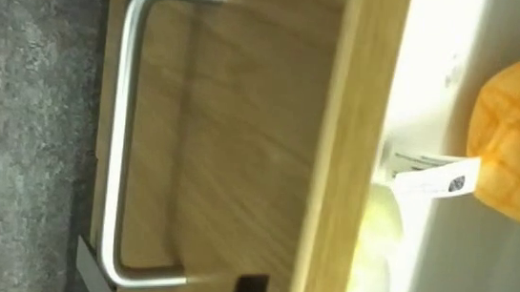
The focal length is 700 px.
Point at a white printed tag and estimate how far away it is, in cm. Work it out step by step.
Position in the image: (426, 174)
Endpoints: (386, 171), (476, 180)
Size in pixels = √((476 − 386)² + (180 − 171)²) = 90 px
Actual size ≈ 4.6 cm
Depth = focal length × actual size / size in pixels = 700 × 4.6 / 90 = 35.8 cm
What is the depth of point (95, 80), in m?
0.96
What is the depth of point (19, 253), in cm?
100.7
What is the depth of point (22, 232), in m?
1.00
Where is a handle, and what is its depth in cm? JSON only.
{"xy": [154, 274], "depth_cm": 31.8}
